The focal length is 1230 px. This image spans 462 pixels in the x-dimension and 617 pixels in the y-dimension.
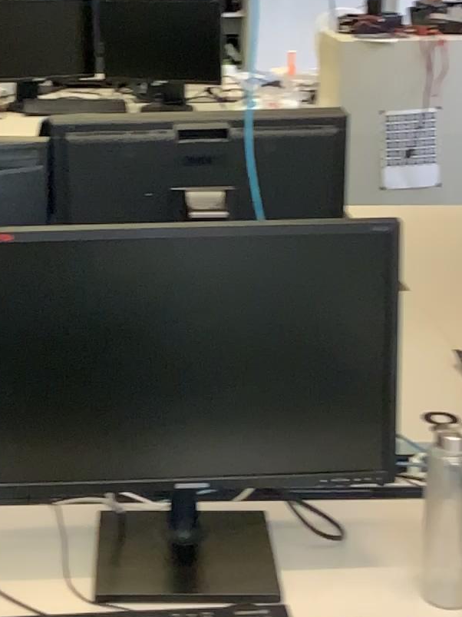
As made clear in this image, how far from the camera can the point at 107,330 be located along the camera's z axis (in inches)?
63.3

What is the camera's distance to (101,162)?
2.19 m

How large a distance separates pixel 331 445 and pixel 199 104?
0.87m

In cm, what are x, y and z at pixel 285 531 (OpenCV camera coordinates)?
(8, 32, 182)

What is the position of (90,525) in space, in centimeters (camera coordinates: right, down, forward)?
(-20, 31, 180)

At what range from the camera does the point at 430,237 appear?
328cm

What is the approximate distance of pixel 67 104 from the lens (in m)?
2.28

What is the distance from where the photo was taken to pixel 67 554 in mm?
1732

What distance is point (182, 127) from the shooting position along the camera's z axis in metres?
2.21

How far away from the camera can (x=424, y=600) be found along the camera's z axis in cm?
166

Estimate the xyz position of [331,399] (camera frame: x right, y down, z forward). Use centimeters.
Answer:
(13, 12, 167)

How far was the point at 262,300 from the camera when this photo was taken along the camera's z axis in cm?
163

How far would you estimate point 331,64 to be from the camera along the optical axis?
459cm
